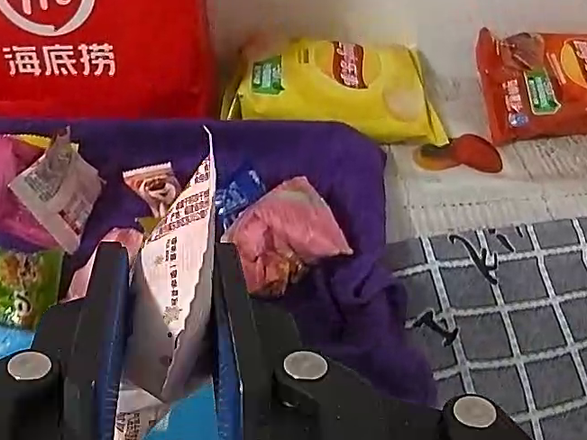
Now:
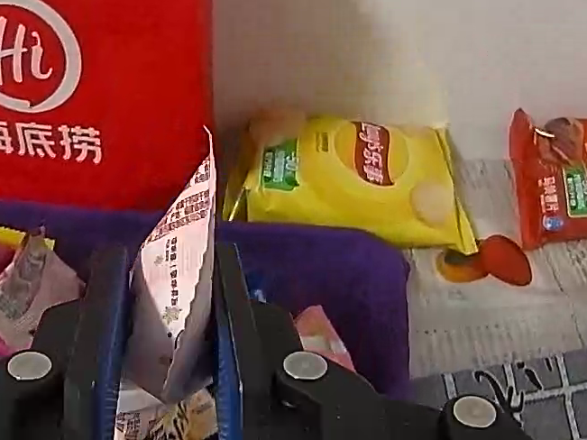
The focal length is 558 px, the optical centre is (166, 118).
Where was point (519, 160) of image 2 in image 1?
[486, 69]
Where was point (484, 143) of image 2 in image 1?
[455, 62]
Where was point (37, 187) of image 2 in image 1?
[61, 103]
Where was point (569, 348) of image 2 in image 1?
[539, 220]
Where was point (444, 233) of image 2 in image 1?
[416, 127]
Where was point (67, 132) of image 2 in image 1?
[86, 49]
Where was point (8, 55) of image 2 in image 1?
out of view
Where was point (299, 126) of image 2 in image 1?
[283, 45]
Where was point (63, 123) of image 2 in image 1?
[82, 42]
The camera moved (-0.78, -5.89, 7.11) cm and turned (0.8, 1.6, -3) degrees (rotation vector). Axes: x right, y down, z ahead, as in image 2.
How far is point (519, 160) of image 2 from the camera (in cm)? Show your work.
In image 1: (486, 69)
Lens distortion: too large to triangulate
Estimated depth ≈ 39.8 cm
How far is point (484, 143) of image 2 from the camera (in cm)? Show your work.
In image 1: (455, 62)
Lens distortion: too large to triangulate
Estimated depth ≈ 44.6 cm
